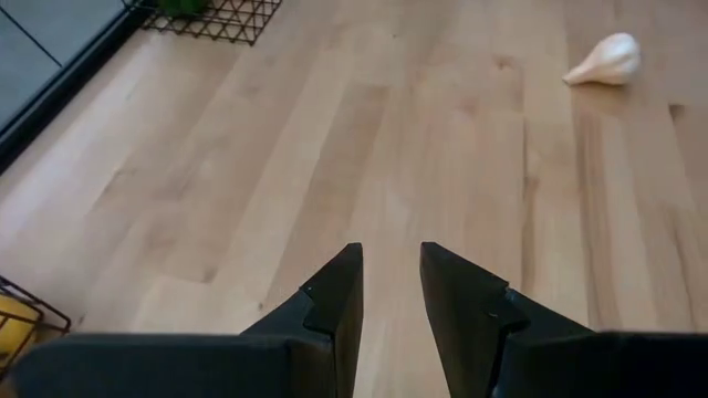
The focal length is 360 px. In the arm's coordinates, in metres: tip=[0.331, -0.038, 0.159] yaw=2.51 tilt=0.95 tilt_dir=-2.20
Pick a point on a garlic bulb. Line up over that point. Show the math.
Garlic bulb: at (608, 66)
Spot straight below the gripper: (371, 365)
Gap right in the picture ≈ 0.242 m
Gap up in the picture ≈ 0.269 m
Picture right, in the arm's axes = (cos(yaw), sin(yaw)) = (cos(2.51), sin(2.51)) = (-0.807, 0.590)
Picture up, in the arm's axes = (-sin(yaw), cos(yaw)) = (-0.590, -0.807)
Move = gap right × picture right + gap up × picture up = 0.242 × (-0.807, 0.590) + 0.269 × (-0.590, -0.807) = (-0.354, -0.074) m
Goal = tip + move = (0.331, -0.038) + (-0.354, -0.074) = (-0.023, -0.112) m
Length of the move = √((-0.354)² + (-0.074)²) = 0.362 m
Lined up before moving (within 0.02 m)? 0.362 ≥ 0.02, so no
